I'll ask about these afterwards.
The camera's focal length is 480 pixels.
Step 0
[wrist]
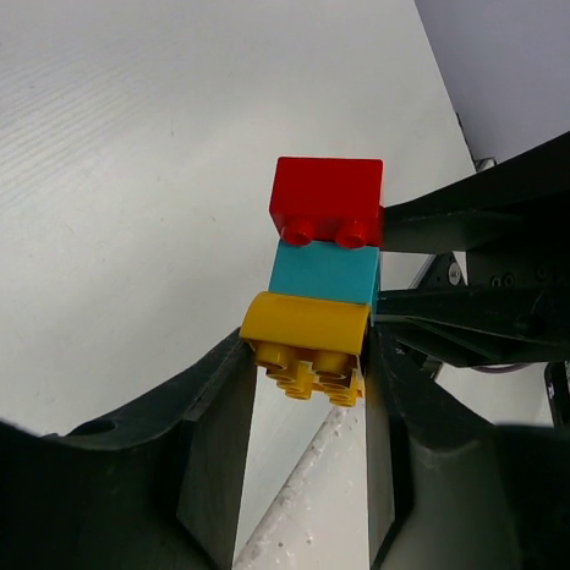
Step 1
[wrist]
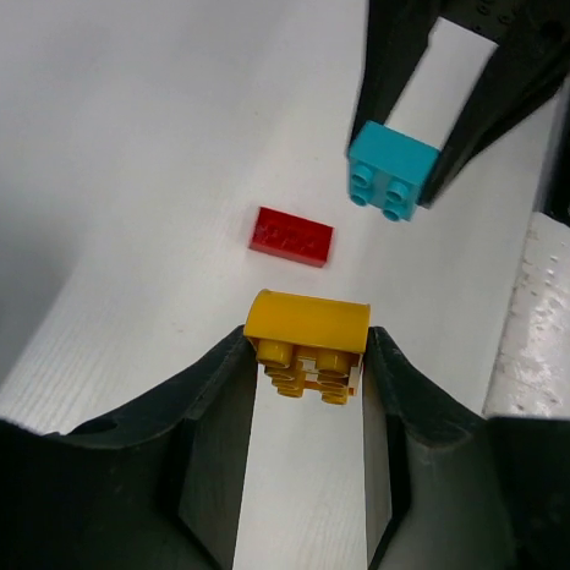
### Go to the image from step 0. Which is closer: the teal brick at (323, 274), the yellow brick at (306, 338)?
The yellow brick

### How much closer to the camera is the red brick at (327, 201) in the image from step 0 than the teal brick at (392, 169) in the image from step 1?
0.047 metres

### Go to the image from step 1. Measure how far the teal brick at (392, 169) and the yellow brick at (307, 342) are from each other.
0.092 metres

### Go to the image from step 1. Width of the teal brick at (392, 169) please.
0.032 metres

